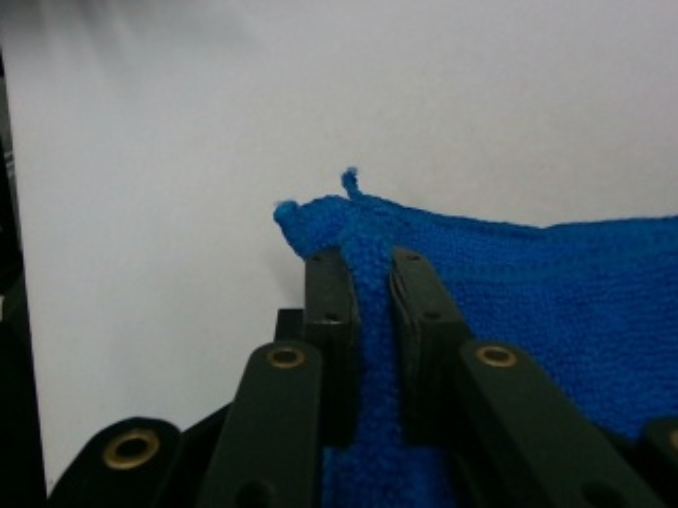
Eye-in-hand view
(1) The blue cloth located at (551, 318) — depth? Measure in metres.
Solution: 0.103 metres, roughly.
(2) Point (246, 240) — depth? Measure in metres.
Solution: 0.159 metres, roughly.
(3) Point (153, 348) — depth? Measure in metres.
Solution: 0.144 metres, roughly.
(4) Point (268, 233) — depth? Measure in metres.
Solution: 0.158 metres, roughly.
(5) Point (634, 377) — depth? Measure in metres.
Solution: 0.092 metres, roughly.
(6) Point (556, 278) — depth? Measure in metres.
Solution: 0.111 metres, roughly.
